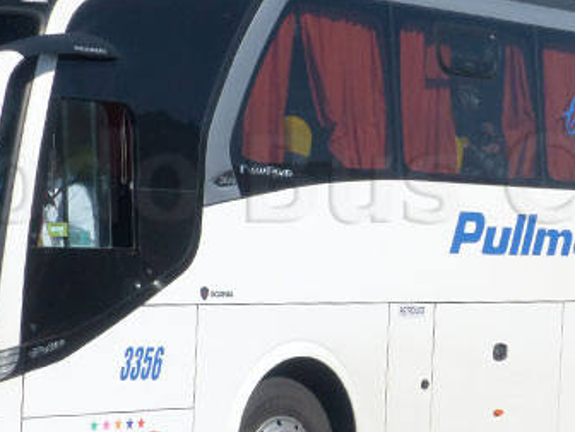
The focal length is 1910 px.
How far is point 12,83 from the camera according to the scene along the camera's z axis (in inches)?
386

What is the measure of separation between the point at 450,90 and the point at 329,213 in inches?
62.9

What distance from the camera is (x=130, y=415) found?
1011cm

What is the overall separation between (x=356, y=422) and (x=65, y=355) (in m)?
2.52

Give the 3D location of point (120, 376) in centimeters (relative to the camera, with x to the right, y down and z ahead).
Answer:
(-88, 84, 1008)

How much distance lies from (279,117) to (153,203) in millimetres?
1186

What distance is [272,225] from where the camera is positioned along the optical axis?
11.1m

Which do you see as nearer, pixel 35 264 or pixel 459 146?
pixel 35 264

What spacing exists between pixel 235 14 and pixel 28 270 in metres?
2.19

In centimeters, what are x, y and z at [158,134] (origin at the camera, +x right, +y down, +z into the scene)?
(-70, -44, 1041)

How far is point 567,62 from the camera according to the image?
13839 mm

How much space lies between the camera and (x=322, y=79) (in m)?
11.5

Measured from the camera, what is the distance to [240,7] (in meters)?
11.0

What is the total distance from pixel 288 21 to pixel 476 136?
2017 mm

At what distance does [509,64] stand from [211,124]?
325 centimetres

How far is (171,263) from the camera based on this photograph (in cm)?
1042

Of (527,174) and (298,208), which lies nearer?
(298,208)

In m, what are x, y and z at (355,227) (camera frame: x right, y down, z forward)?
(0.42, 0.07, 11.77)

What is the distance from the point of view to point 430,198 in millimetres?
12405

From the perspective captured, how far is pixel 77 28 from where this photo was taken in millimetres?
10090
